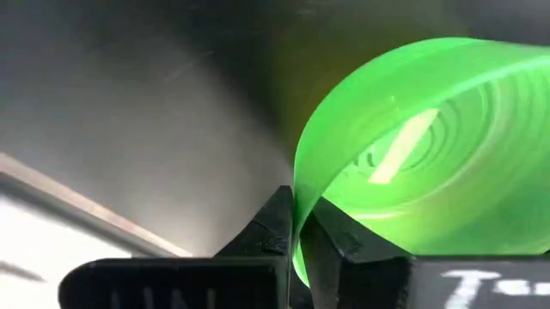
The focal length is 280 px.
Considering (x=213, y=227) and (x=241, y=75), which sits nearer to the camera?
(x=241, y=75)

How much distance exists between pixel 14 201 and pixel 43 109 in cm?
6.1

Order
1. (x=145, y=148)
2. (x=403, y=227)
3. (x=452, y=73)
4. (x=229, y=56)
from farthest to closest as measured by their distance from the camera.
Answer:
(x=403, y=227)
(x=145, y=148)
(x=229, y=56)
(x=452, y=73)

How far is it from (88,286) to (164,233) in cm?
13.4

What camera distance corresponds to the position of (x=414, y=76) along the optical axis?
86 millimetres

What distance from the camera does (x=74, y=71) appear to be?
0.318 ft

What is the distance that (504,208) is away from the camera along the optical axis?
0.428 ft

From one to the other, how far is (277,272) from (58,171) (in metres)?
0.131

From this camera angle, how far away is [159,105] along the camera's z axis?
0.108 meters

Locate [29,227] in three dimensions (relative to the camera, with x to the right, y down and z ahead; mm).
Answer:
(-127, 38, 145)

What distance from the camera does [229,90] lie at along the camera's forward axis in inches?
4.24

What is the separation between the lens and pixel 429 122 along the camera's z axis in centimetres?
12.7

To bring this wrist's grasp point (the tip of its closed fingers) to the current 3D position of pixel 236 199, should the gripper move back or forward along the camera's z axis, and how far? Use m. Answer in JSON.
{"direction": "forward", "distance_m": 0.037}

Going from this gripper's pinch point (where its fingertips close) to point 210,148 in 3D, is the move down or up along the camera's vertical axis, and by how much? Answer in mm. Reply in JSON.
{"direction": "up", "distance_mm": 21}

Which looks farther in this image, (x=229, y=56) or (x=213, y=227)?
(x=213, y=227)

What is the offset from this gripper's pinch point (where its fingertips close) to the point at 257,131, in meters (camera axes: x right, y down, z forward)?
(-0.018, -0.028, 0.012)

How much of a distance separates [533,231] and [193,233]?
0.165m

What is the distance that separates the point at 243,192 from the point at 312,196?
6.4 centimetres

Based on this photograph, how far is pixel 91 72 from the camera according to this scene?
0.320 ft

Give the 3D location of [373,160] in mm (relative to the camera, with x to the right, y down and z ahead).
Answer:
(49, 3, 137)

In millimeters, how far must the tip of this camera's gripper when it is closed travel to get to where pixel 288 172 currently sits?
31

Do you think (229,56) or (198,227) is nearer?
(229,56)

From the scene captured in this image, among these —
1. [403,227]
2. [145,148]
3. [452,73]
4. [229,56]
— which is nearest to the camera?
[452,73]

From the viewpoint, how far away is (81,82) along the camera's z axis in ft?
0.327

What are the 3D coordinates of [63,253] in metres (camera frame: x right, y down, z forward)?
(-0.123, 0.058, 0.162)

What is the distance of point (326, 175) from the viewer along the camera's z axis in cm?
8.7

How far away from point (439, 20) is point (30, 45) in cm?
13.9
